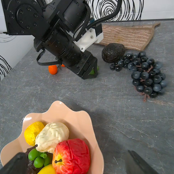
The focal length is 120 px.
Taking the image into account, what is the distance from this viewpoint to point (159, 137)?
10.67 inches

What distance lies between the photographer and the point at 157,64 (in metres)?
0.316

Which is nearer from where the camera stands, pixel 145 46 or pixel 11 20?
pixel 11 20

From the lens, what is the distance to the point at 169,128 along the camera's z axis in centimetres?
27.6

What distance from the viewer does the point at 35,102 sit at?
1.443ft

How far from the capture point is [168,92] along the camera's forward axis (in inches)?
12.55

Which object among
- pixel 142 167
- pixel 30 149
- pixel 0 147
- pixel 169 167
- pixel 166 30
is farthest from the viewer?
pixel 166 30

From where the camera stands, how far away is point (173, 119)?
0.283 metres

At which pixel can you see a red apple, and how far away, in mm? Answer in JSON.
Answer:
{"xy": [70, 158], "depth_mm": 212}

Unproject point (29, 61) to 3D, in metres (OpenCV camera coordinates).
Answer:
(-0.311, -0.128, 0.625)

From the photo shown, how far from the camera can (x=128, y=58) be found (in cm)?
37.4

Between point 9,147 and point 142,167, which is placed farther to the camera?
point 9,147

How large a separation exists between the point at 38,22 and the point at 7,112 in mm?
392

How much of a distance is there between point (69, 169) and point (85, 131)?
8.5cm

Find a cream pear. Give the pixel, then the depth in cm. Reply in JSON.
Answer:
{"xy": [52, 136], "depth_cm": 25.4}

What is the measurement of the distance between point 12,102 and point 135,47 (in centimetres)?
51.4

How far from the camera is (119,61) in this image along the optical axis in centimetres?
38.6

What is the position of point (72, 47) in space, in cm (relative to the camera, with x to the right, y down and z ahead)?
(-3.7, -9.1, 29.7)

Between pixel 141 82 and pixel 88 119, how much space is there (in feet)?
0.553
